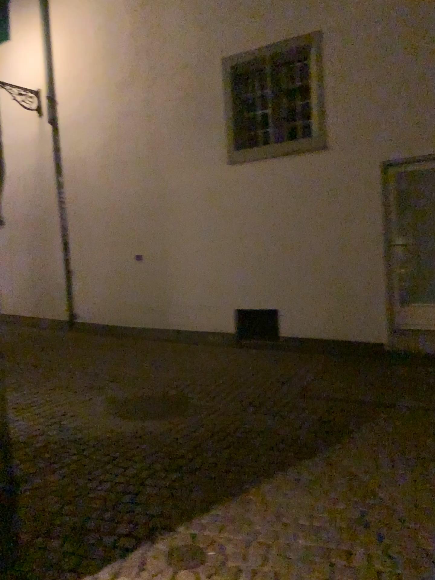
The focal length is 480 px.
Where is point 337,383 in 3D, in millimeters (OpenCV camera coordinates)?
(1181, 968, 4703)

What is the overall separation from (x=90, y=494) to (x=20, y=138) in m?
2.10

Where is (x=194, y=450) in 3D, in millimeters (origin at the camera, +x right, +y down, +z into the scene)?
(-154, 1189, 3430)

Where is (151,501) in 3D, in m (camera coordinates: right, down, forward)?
(-0.37, 1.25, 2.77)

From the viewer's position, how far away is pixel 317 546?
2.33 m

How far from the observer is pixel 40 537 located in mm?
2443

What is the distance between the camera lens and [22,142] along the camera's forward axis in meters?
2.73

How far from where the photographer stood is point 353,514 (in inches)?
102

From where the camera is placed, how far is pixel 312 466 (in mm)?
3146

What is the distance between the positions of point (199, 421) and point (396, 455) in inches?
61.2

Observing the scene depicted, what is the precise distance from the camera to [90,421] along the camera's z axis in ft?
13.1

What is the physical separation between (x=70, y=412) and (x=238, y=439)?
1.54m

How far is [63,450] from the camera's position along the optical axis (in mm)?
3434

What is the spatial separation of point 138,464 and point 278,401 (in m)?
1.62

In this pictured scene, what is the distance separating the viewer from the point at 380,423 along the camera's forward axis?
376cm

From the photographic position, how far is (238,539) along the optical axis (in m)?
2.39
